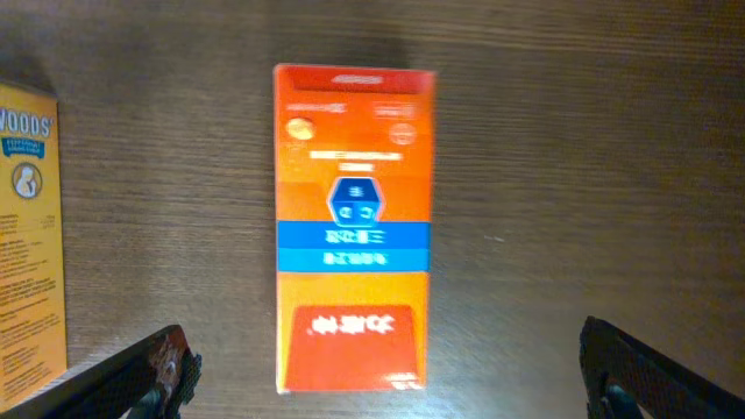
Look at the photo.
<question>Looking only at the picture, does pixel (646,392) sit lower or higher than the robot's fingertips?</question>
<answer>lower</answer>
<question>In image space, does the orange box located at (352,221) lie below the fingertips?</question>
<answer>no</answer>
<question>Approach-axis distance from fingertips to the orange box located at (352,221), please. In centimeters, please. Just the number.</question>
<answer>7.8</answer>
